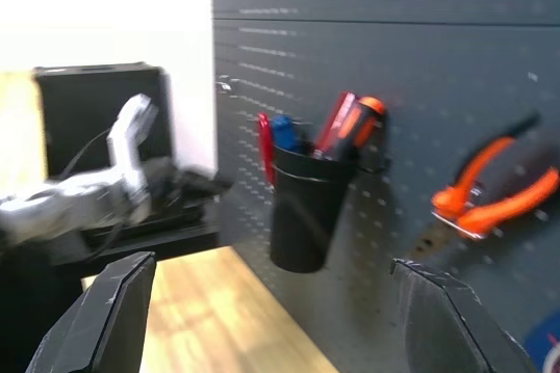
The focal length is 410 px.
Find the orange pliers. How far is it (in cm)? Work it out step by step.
Pixel: (525, 189)
Endpoints: (461, 165), (506, 220)
Span in pixels = √((506 - 461)² + (220 - 165)²) = 71 px
True span ≈ 4.8 cm
Depth = focal length · true span / span in pixels = 410 · 4.8 / 71 = 27.7 cm
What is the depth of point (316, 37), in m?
0.452
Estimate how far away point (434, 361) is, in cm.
9.8
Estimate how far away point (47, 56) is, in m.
1.868
